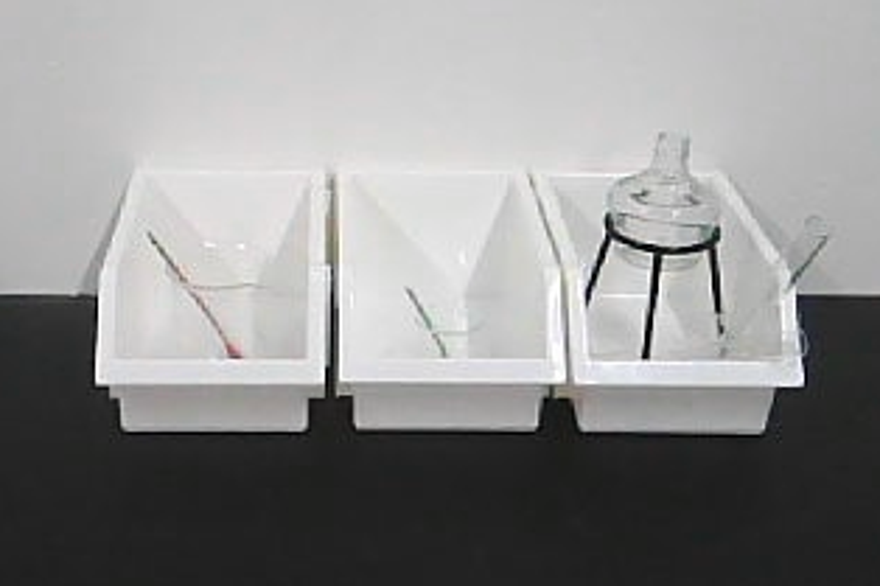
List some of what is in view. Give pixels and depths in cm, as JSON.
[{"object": "black wire tripod stand", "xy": [707, 245], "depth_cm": 104.0}, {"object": "round glass flask", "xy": [657, 228], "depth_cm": 97.2}, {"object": "small glass beaker in bin", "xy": [225, 267], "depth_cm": 111.8}, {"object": "red-tipped glass rod", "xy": [228, 343], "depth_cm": 106.7}]
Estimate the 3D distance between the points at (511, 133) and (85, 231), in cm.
35.4
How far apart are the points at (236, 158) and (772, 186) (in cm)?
43.3
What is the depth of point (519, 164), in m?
1.10
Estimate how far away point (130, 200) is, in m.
1.10
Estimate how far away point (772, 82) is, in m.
1.08
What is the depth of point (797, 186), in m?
1.12
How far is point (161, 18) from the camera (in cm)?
105.4
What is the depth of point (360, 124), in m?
1.09
